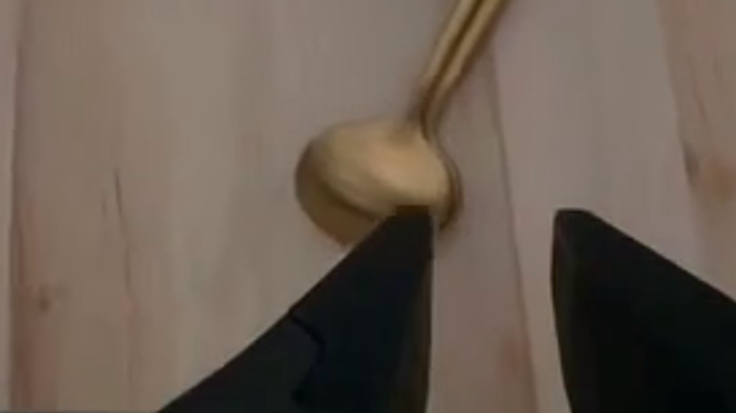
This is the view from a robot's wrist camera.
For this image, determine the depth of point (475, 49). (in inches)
9.4 in.
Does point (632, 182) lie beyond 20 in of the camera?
No.
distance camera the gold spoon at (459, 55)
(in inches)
9.2 in.
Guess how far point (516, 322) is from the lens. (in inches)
8.9 in.
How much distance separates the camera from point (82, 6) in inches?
10.2 in.
